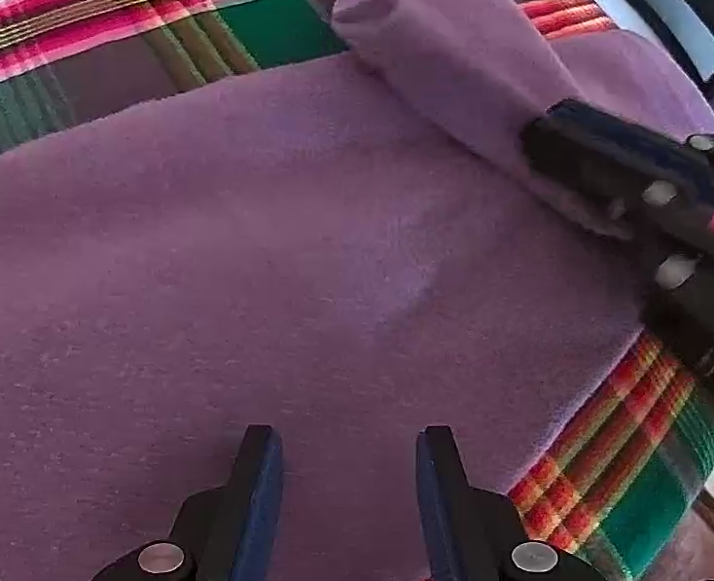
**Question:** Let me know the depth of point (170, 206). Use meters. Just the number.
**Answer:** 0.141

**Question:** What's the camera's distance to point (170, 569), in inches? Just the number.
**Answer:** 2.9

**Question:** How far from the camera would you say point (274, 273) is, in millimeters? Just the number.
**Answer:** 141

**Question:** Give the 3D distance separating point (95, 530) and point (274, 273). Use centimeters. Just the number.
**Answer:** 7.1

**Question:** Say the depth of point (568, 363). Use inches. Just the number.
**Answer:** 6.5

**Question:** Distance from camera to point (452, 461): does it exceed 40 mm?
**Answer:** yes

